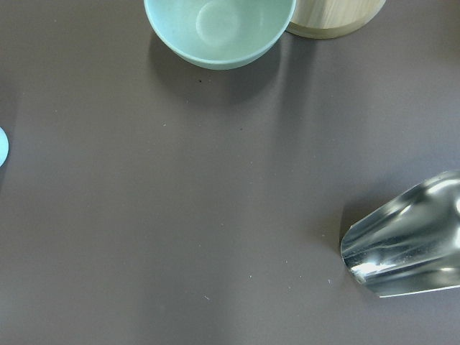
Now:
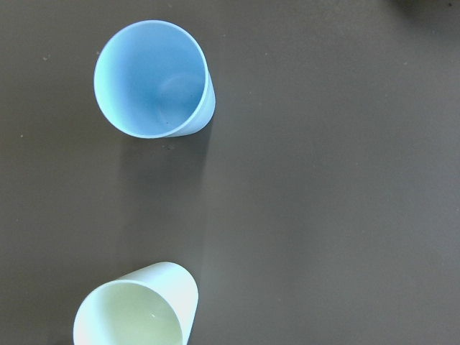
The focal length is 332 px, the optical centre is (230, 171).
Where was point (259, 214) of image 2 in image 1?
[39, 246]
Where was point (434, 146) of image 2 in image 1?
[182, 192]
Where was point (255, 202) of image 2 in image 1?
[36, 236]
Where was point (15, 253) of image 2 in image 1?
out of view
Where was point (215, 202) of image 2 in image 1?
[3, 235]
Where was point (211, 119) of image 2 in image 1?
[5, 163]
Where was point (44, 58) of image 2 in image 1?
out of view
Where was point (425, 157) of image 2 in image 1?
[175, 201]
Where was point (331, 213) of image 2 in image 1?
[99, 246]
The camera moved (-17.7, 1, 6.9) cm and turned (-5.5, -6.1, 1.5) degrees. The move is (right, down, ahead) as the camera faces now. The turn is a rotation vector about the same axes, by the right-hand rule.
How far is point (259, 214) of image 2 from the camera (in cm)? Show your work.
In image 1: (39, 246)
Lens distortion: small
Without the rotation = (39, 246) rotated by (5.5, 6.1, -1.5) degrees = (88, 214)
Shift in x = 88 - 259 = -171 px
Pixels from centre = 88 - 230 = -142 px
Depth = (focal length * move right - pixels from centre * move ahead) / shift = (332 * (-17.7) - (-142) * 6.9) / (-171) = (-5876.4 - (-979.8)) / (-171) = -4896.6 / (-171) = 28.6 cm
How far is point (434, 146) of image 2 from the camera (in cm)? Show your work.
In image 1: (182, 192)
Lens distortion: small
Without the rotation = (182, 192) rotated by (5.5, 6.1, -1.5) degrees = (218, 161)
Shift in x = 218 - 434 = -216 px
Pixels from centre = 218 - 230 = -12 px
Depth = (focal length * move right - pixels from centre * move ahead) / shift = (332 * (-17.7) - (-12) * 6.9) / (-216) = (-5876.4 - (-82.8)) / (-216) = -5793.6 / (-216) = 26.8 cm
